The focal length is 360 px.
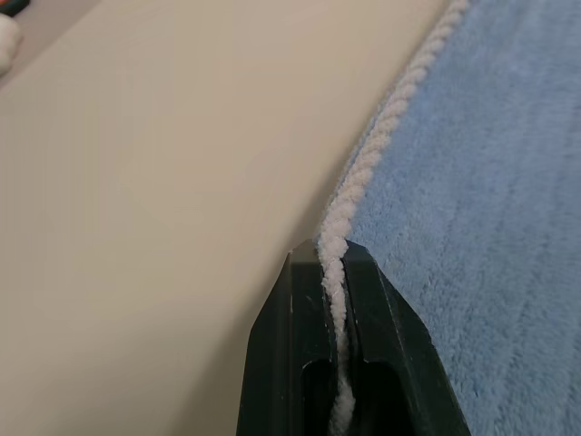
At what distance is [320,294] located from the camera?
2.65 inches

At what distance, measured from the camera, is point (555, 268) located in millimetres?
93

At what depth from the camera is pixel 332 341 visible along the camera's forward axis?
0.06 meters

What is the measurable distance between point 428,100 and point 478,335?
0.248 ft

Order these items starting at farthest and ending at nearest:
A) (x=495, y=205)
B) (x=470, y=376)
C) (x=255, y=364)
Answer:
(x=495, y=205), (x=470, y=376), (x=255, y=364)

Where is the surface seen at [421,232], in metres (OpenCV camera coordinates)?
(0.037, 0.003, 0.100)

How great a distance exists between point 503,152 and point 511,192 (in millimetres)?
15

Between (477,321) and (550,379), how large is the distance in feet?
0.06

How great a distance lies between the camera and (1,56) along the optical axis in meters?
0.34

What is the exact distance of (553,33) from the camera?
0.13 metres

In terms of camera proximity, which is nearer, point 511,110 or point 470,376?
point 470,376

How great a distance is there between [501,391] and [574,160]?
0.07m

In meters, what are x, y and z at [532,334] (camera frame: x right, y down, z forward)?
(0.058, 0.027, 0.084)

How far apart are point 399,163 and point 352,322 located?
6.1 centimetres

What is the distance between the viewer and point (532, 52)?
126 mm

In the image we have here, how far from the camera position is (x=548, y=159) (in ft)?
0.36

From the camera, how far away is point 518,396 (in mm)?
78

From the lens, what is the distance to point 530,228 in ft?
0.33

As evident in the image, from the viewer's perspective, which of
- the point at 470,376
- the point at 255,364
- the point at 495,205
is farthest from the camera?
the point at 495,205

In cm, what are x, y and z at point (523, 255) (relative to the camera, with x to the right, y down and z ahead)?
(6.3, 0.9, 9.5)

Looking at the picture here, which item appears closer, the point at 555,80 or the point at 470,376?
the point at 470,376

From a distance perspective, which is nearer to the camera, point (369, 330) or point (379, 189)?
point (369, 330)

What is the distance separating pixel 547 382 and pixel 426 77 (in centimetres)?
9.5
